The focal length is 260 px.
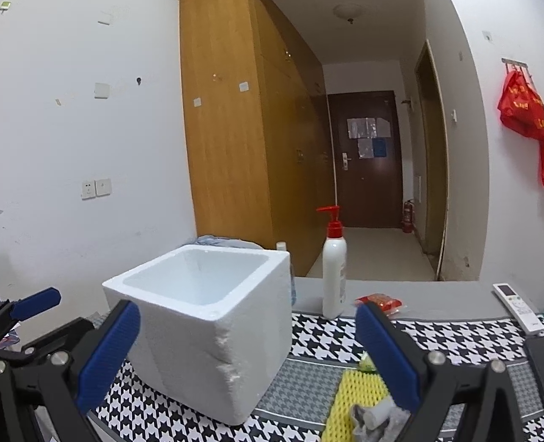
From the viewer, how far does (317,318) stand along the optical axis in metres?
0.446

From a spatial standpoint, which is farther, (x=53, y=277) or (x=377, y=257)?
(x=377, y=257)

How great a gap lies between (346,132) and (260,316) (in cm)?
381.3

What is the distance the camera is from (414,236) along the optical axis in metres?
3.152

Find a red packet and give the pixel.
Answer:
[380,302]

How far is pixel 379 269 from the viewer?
7.681ft

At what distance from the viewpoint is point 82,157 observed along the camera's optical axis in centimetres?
97.4

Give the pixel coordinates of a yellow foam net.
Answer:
(353, 405)

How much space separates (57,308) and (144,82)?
135.7cm

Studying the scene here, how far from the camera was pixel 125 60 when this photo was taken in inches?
44.23

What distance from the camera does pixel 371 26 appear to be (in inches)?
83.37

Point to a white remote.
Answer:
(518,306)

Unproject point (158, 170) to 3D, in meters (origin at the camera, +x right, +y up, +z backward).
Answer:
(-0.688, 0.311, -1.454)

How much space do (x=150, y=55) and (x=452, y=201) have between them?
2333mm

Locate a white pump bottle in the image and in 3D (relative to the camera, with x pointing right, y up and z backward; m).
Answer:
(334,274), at (0.105, -0.089, -0.420)

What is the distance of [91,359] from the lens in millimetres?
60

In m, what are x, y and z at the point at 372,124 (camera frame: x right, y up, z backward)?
(1.503, 1.408, -3.437)

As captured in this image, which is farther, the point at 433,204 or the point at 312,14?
the point at 433,204

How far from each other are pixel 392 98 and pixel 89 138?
12.282ft

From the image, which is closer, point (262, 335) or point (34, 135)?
point (262, 335)

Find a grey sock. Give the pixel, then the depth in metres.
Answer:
(376,422), 0.175 metres

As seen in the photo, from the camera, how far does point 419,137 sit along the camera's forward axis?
2.653 metres
